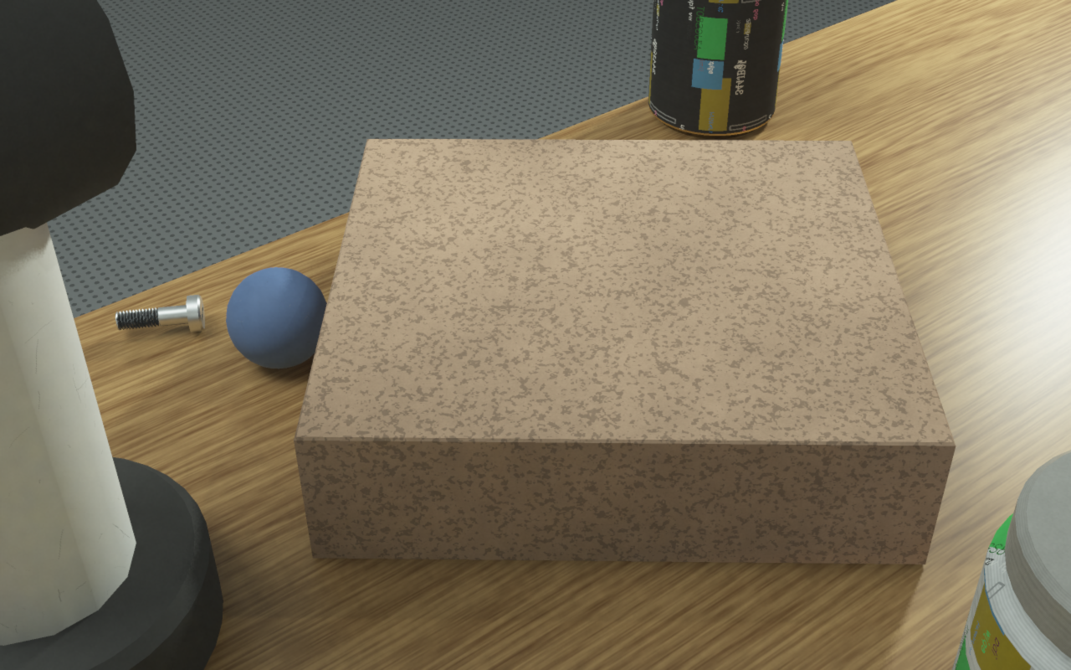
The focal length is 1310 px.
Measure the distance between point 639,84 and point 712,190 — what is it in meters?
2.033

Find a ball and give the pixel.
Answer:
(276, 317)

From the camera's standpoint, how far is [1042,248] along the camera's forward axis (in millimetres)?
587

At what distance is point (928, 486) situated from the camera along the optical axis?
41.6 cm

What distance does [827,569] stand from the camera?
1.437 ft

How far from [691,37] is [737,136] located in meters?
0.062

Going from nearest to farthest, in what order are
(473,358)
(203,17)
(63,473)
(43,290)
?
(43,290) < (63,473) < (473,358) < (203,17)

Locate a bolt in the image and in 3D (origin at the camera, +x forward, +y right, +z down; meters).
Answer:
(166, 316), at (0.535, -0.150, -0.008)

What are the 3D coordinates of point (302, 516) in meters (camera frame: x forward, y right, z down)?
(0.459, -0.081, 0.063)

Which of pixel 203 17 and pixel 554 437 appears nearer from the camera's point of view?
pixel 554 437

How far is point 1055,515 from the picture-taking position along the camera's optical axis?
0.291m

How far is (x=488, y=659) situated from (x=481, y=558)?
4.1cm

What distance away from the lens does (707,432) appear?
0.410 meters

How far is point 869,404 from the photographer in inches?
16.52

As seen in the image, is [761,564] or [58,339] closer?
[58,339]

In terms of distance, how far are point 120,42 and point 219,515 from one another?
2.417m

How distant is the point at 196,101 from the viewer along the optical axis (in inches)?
96.96

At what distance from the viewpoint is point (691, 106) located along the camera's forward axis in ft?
2.147

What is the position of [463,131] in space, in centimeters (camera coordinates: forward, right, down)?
(236.5, -13.0, -36.6)
